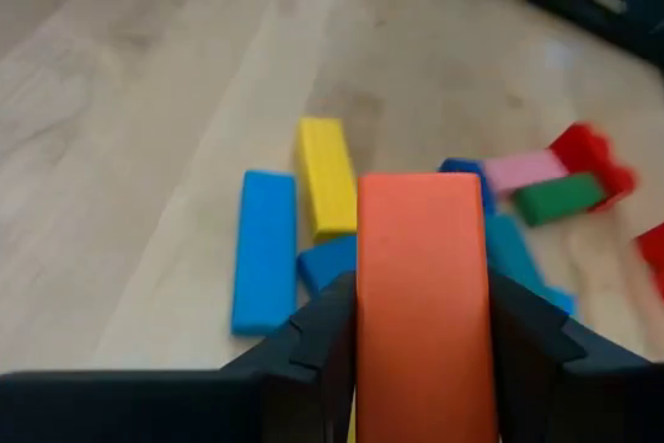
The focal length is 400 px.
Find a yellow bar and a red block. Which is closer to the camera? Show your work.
Yellow bar: pixel (325, 164), depth ≈ 20.8 cm
Red block: pixel (582, 151), depth ≈ 29.2 cm
Comparison: 20.8 < 29.2
Closer: yellow bar
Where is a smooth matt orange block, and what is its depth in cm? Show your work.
Location: (426, 401)
Edge pixels: (358, 308), (488, 308)
Apparent span = 488 - 358 = 130 px
Actual span ≈ 2.8 cm
Distance = focal length × actual span / apparent span = 400 × 2.8 / 130 = 8.6 cm
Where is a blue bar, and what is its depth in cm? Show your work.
Location: (264, 276)
Edge pixels: (236, 252), (294, 255)
Apparent span = √((294 - 236)² + (255 - 252)²) = 58 px
Actual span ≈ 2.4 cm
Distance = focal length × actual span / apparent span = 400 × 2.4 / 58 = 16.6 cm
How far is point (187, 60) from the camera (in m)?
0.23
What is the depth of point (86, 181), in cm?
17.1
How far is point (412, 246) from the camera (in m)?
0.09
